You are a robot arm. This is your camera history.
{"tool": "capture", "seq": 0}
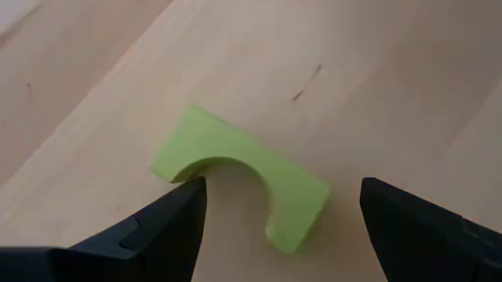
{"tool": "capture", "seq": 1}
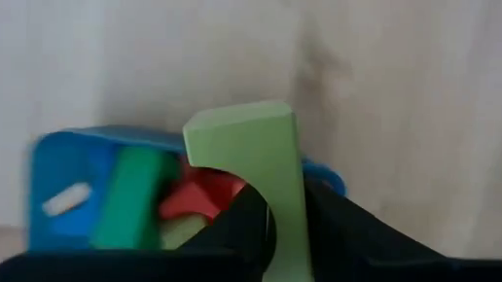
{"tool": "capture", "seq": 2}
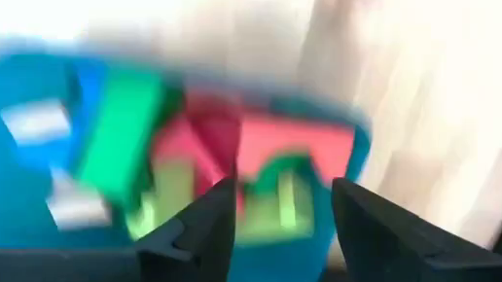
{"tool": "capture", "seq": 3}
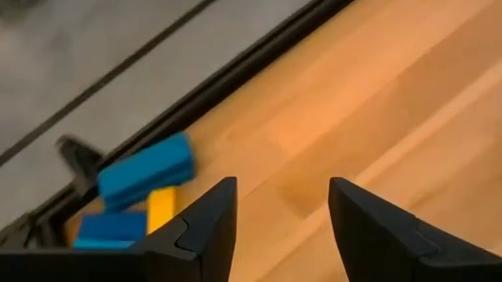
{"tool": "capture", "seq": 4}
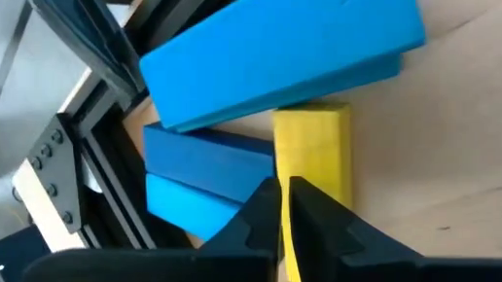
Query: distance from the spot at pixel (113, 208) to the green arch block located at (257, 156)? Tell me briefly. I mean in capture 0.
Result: It's about 2.9 in.
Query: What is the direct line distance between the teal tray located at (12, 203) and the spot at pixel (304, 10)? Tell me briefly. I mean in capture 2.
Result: Best guess: 7.9 in.
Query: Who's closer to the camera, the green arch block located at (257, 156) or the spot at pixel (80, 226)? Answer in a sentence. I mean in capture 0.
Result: It looks like the green arch block located at (257, 156) is nearer.
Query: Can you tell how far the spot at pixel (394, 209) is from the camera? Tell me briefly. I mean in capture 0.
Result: Looks like 3.3 in.
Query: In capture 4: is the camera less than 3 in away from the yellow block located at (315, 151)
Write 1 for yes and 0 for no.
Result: 0
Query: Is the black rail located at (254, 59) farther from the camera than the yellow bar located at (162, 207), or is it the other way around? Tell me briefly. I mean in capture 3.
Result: That would be the black rail.
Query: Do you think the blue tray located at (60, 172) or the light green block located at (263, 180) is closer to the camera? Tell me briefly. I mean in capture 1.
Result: The light green block sits closer.
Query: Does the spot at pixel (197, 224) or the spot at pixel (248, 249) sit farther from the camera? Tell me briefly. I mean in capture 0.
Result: the spot at pixel (248, 249)
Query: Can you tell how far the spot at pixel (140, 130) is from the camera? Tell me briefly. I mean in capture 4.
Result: I'd estimate 6.8 in.
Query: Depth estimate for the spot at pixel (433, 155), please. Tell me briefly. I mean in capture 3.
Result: Somewhere near 9.9 in.
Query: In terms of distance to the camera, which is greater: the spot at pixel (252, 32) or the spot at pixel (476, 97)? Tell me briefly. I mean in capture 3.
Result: The spot at pixel (252, 32) is further.
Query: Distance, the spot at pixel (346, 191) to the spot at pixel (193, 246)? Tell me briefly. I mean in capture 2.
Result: I'd say 2.0 in.
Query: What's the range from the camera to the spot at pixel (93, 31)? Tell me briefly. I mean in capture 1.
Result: Maybe 8.6 in.
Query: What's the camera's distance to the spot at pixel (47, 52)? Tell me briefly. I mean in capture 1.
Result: It's 8.6 in away.
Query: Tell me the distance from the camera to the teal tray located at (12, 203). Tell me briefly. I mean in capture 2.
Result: Its depth is about 6.5 in.
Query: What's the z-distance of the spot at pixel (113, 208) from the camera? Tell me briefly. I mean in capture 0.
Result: I'd estimate 5.5 in.
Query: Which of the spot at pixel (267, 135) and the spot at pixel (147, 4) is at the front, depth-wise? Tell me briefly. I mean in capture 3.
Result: The spot at pixel (267, 135) is nearer.
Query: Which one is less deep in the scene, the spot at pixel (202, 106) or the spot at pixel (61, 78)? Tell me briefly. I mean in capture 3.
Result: The spot at pixel (202, 106) is nearer.
